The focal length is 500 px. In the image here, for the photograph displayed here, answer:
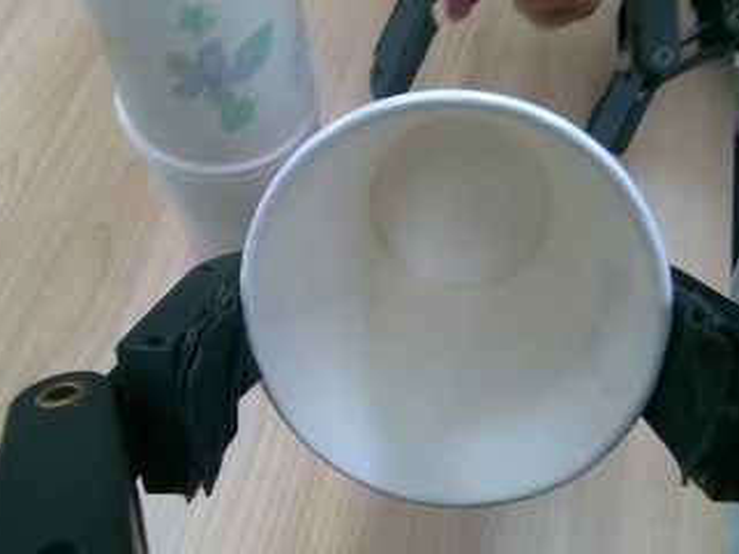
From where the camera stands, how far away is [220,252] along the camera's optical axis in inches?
9.76

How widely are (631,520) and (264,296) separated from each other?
0.243 metres

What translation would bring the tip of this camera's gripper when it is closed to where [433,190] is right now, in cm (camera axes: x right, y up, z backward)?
(0.7, 2.7, -3.5)

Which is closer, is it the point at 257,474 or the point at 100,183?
the point at 257,474

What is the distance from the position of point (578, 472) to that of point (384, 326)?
0.188ft

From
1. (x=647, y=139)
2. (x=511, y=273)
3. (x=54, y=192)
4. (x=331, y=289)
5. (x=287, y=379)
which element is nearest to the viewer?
(x=287, y=379)

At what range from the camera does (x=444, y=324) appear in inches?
5.33

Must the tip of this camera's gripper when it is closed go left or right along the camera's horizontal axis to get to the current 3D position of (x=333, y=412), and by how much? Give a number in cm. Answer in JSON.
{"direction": "left", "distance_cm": 1.9}

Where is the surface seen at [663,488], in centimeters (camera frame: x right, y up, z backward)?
(14.9, -10.7, -24.9)

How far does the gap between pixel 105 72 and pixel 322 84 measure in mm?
129

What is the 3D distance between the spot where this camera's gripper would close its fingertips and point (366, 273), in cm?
3.0

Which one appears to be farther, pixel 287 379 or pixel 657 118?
pixel 657 118

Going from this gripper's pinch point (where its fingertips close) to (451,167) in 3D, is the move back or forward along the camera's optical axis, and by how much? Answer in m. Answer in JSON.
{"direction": "forward", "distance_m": 0.029}

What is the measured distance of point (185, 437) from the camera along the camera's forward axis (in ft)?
0.236

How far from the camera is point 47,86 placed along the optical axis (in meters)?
0.293

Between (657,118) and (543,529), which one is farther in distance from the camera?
(657,118)

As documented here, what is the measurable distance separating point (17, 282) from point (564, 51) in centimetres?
35.7

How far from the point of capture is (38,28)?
0.305 m

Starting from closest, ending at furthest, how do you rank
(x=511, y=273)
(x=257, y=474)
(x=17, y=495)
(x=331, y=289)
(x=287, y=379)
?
(x=17, y=495)
(x=287, y=379)
(x=331, y=289)
(x=511, y=273)
(x=257, y=474)

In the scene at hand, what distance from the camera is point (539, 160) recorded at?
0.132m

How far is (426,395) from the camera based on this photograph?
0.106 m

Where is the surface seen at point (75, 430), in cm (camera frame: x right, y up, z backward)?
(-3.6, -1.9, -6.1)

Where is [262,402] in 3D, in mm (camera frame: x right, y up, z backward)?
(-52, -61, -246)

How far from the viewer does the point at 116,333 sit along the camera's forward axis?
250mm

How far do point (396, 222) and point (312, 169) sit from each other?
0.072m

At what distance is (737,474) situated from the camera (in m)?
0.071

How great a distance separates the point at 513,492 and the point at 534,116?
0.062 m
